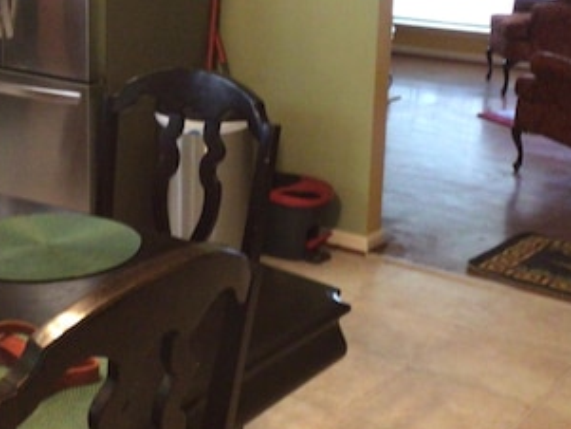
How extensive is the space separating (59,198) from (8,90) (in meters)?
0.47

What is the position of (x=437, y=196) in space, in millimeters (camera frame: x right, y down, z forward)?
(707, -88, 4970)

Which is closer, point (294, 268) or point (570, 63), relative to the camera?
point (294, 268)

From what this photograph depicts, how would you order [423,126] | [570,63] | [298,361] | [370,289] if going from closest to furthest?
[298,361] → [370,289] → [570,63] → [423,126]

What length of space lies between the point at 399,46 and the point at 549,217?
459 cm

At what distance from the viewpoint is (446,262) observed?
410 centimetres

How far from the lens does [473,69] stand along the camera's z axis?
846cm

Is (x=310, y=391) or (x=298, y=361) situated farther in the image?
(x=310, y=391)

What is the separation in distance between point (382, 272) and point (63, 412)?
2.71m

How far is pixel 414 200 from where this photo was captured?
489cm

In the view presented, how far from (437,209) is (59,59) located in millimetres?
1870

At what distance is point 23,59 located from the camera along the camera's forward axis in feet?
12.9

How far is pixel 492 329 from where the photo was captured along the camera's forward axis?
3.53 m

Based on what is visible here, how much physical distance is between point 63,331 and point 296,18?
323 centimetres

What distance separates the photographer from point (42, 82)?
12.8ft

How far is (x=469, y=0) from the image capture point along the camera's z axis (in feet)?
28.7

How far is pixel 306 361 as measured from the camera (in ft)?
5.58

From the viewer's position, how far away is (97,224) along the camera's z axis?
6.65 ft

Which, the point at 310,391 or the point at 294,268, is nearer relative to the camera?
the point at 310,391

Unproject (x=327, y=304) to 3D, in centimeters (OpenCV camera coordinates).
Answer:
(7, 15, 174)

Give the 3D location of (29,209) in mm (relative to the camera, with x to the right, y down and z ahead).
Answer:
(-522, -9, 2114)

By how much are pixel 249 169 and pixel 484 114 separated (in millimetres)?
3132

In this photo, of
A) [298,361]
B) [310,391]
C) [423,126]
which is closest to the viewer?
[298,361]
